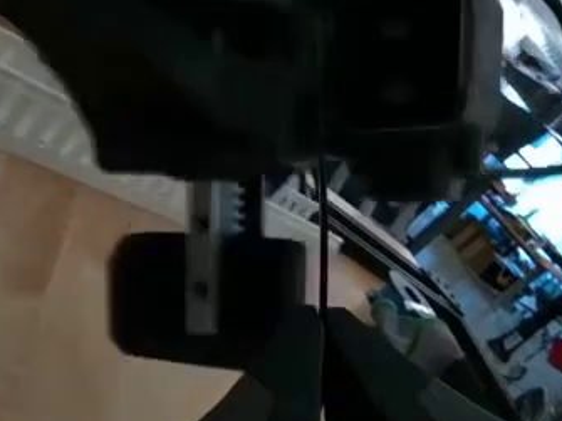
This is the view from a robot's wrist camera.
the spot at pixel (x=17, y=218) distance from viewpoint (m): 0.279
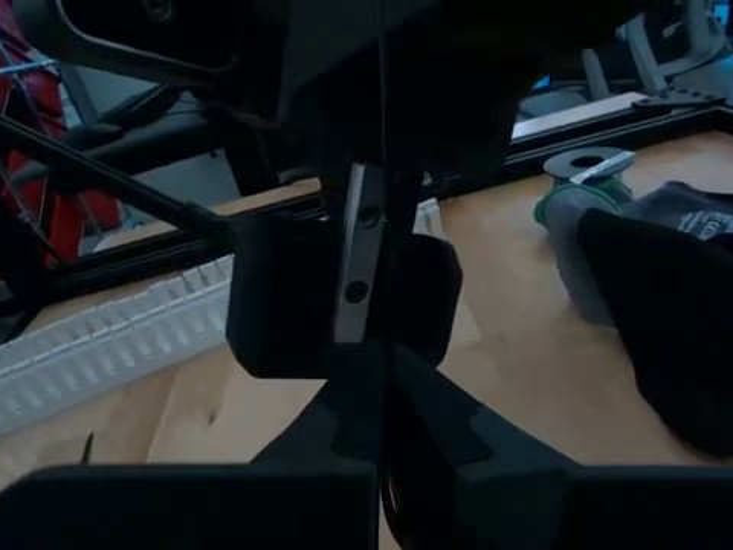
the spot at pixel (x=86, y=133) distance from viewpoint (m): 0.821
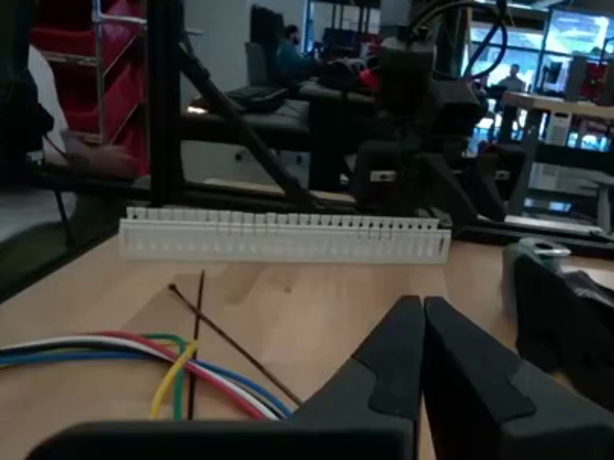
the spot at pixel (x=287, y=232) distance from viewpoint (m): 0.611
